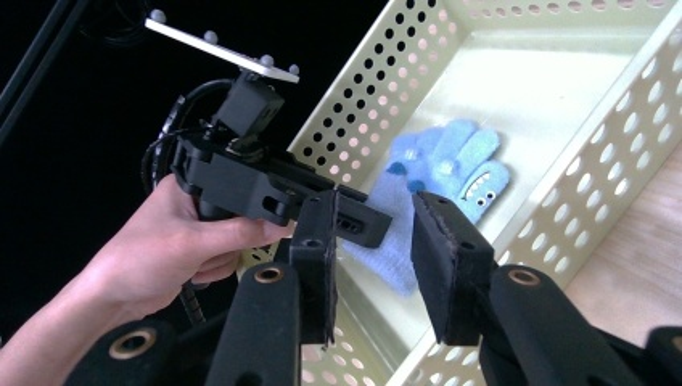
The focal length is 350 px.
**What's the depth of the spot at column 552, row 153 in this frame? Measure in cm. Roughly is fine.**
Roughly 21cm from the viewpoint.

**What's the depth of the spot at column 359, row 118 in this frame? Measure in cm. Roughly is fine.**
Roughly 31cm from the viewpoint.

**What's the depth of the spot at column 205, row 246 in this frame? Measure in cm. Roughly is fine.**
Roughly 21cm from the viewpoint.

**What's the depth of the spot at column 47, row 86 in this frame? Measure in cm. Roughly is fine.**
Roughly 71cm from the viewpoint.

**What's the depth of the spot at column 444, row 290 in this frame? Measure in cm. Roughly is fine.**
Roughly 8cm from the viewpoint.

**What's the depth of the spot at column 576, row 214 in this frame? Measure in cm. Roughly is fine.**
Roughly 15cm from the viewpoint.

